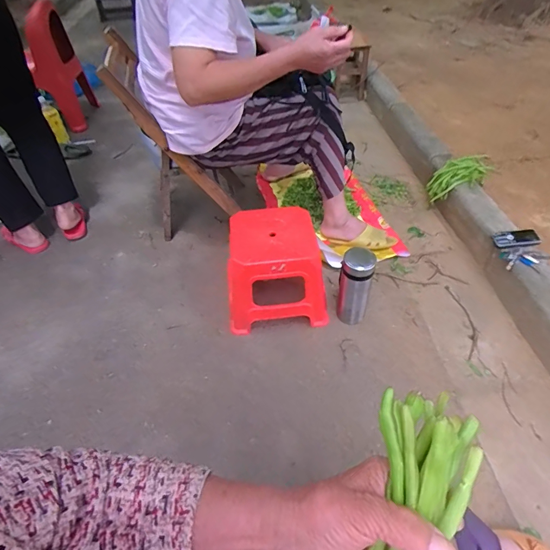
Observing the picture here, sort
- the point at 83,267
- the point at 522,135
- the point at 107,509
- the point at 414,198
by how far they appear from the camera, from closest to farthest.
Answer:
the point at 107,509 → the point at 83,267 → the point at 414,198 → the point at 522,135

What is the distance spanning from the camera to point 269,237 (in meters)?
1.011

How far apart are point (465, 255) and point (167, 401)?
1020 mm

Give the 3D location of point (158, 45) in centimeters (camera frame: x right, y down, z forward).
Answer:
(-28.5, -56.0, 93.5)

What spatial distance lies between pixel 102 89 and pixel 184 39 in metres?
2.046

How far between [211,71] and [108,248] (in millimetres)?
800

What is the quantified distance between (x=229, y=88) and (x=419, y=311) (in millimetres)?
794

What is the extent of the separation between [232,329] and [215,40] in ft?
2.298

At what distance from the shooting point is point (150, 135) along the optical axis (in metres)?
1.084

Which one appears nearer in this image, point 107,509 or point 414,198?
point 107,509

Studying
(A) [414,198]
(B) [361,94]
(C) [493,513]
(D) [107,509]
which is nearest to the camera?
(D) [107,509]

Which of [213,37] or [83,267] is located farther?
[83,267]

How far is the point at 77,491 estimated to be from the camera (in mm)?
288

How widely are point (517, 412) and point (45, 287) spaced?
54.96 inches

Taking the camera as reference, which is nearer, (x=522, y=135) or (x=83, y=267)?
(x=83, y=267)

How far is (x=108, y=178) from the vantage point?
1675 mm

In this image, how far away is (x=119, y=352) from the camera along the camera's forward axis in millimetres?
1076

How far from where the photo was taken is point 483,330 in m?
1.072

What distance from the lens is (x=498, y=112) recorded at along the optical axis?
1.819 meters

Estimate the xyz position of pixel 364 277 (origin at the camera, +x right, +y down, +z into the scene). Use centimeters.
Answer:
(22.7, 0.8, 96.9)

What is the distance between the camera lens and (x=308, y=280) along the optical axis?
3.265 feet

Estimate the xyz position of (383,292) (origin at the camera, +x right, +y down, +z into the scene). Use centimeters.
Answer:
(33.1, 5.2, 117.5)

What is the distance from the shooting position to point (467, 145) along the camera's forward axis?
1.603 meters
